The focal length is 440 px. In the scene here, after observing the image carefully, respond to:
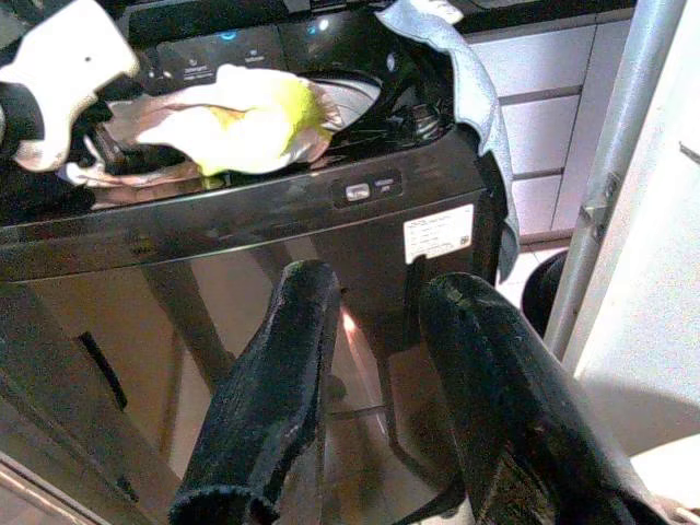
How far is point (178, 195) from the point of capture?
32.2cm

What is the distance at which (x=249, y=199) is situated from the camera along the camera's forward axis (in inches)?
12.72

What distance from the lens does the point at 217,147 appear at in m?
0.349

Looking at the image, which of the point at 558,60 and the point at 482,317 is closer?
the point at 482,317

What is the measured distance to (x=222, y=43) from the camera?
1.995ft

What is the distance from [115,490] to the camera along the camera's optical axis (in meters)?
0.615

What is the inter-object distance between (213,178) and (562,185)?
79.1 cm

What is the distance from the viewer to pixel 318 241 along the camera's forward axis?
34.7cm

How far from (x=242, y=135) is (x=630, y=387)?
0.357 m

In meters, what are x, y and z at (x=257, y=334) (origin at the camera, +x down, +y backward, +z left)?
(0.013, -0.074, 0.015)

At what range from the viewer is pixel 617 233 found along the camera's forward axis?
0.998ft

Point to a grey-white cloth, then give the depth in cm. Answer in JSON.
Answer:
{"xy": [465, 86], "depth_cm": 33.2}

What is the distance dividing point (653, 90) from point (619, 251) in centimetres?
11.2

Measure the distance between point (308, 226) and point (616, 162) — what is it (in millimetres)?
215

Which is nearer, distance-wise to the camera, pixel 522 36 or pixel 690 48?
pixel 690 48

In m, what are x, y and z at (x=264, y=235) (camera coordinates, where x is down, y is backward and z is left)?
(-0.015, -0.339, 0.064)

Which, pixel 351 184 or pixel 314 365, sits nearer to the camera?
pixel 314 365

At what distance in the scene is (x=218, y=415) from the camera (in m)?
0.061
